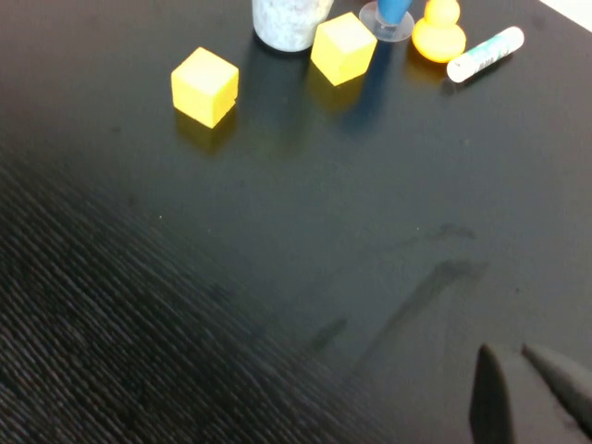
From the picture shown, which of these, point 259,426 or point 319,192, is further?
point 319,192

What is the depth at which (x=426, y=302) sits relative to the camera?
40.5 cm

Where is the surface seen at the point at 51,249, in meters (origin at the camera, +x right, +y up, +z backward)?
(-0.160, -0.014, -0.379)

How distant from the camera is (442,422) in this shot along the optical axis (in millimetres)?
365

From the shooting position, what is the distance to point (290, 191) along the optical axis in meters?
0.43

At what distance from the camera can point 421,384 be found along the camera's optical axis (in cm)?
37.5

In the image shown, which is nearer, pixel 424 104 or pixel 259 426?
pixel 259 426

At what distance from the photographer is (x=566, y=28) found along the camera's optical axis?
59.0 cm

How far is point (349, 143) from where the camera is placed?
466 mm

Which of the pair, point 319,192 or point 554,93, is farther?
point 554,93

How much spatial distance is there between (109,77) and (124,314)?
0.669ft

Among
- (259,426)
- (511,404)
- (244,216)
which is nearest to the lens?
(511,404)

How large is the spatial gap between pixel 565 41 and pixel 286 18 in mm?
305

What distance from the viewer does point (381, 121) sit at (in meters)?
0.48

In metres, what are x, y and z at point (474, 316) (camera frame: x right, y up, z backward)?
(0.134, -0.064, -0.406)

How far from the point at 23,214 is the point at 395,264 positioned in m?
0.27

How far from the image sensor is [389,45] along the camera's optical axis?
1.753 ft

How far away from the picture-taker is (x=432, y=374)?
0.38 m

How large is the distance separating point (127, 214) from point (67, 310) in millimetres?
79

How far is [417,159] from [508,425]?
1.311 feet

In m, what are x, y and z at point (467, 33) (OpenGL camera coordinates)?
(0.178, 0.194, -0.561)

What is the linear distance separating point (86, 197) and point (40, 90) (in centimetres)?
10.6

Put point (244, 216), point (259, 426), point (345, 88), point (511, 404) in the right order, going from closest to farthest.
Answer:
point (511, 404) → point (259, 426) → point (244, 216) → point (345, 88)
